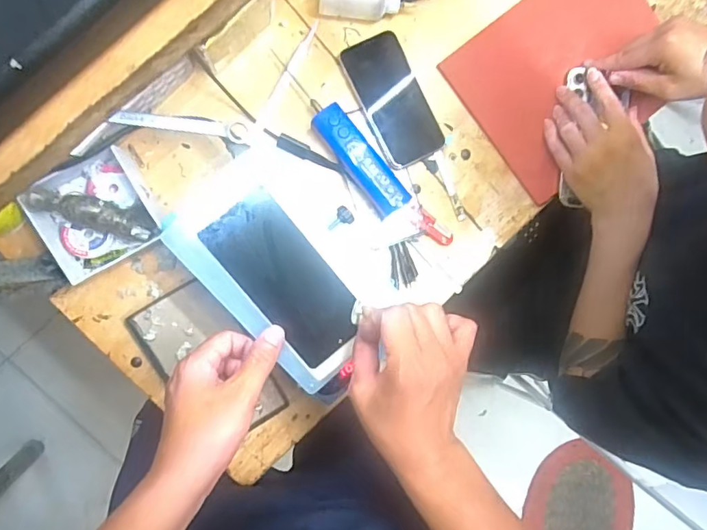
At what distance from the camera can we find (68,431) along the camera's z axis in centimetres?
130.4

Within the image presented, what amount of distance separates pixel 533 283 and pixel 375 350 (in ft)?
1.45

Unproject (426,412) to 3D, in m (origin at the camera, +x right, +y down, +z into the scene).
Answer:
(0.054, 0.109, 0.374)

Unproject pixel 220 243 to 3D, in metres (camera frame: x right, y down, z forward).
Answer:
(-0.110, -0.018, 0.425)

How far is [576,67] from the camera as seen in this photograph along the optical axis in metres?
0.57

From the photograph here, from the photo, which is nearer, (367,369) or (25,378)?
(367,369)

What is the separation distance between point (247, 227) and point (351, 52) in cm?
24.9

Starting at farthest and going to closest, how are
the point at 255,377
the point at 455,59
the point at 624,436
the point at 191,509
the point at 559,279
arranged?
1. the point at 559,279
2. the point at 455,59
3. the point at 624,436
4. the point at 255,377
5. the point at 191,509

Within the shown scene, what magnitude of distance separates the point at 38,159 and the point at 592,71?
57.1 cm

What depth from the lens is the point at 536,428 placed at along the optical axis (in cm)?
134.6

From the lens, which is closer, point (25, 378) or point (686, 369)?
point (686, 369)

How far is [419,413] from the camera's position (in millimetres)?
371

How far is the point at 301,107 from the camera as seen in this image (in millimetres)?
549

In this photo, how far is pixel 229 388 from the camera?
0.39 meters

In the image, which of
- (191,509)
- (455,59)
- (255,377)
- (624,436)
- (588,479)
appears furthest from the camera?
(588,479)

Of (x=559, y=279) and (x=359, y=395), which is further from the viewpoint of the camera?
(x=559, y=279)

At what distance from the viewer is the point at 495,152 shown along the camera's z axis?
584mm

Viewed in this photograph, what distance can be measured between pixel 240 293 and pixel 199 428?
11.3 cm

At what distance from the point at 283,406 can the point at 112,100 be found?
46.2 centimetres

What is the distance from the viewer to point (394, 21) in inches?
21.97

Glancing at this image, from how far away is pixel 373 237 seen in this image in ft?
1.86

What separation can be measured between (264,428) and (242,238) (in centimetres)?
25.5

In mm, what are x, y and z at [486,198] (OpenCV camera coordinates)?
(155, -77, 588)
